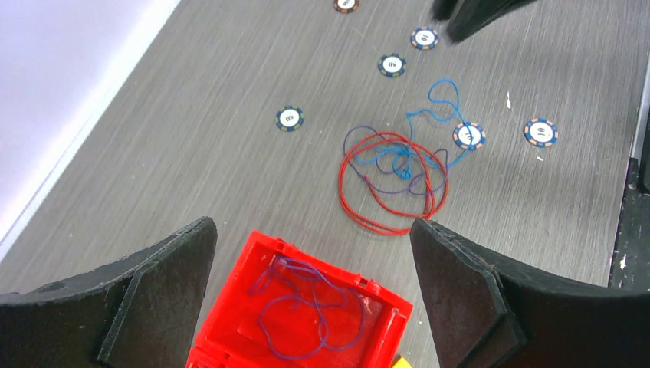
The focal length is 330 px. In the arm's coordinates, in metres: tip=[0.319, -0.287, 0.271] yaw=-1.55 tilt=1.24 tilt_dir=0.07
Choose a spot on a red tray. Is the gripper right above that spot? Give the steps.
Red tray: pixel (231, 346)
Where the gripper would land: (344, 271)
Gap right in the image ≈ -0.111 m
Gap up in the image ≈ -0.068 m
Image right, in the arm's axes = (cos(yaw), sin(yaw)) = (cos(-1.55), sin(-1.55)) = (0.021, -1.000)
Image up, in the arm's axes = (-sin(yaw), cos(yaw)) = (1.000, 0.021)
Move = gap right × image right + gap up × image up = -0.111 × (0.021, -1.000) + (-0.068) × (1.000, 0.021) = (-0.070, 0.110) m
New position = tip + move = (0.319, -0.287) + (-0.070, 0.110) = (0.249, -0.177) m
Distance to move = √((-0.070)² + 0.110²) = 0.130 m
Lined up (within 0.02 m)? 0.130 ≥ 0.02, so no
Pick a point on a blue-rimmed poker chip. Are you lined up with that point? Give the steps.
Blue-rimmed poker chip: pixel (290, 116)
Where the gripper would land: (344, 271)
Gap right in the image ≈ -0.076 m
Gap up in the image ≈ 0.221 m
Image right, in the arm's axes = (cos(yaw), sin(yaw)) = (cos(-1.55), sin(-1.55)) = (0.021, -1.000)
Image up, in the arm's axes = (-sin(yaw), cos(yaw)) = (1.000, 0.021)
Move = gap right × image right + gap up × image up = -0.076 × (0.021, -1.000) + 0.221 × (1.000, 0.021) = (0.219, 0.081) m
New position = tip + move = (0.319, -0.287) + (0.219, 0.081) = (0.538, -0.206) m
Distance to move = √(0.219² + 0.081²) = 0.233 m
Lined up (within 0.02 m)? 0.233 ≥ 0.02, so no
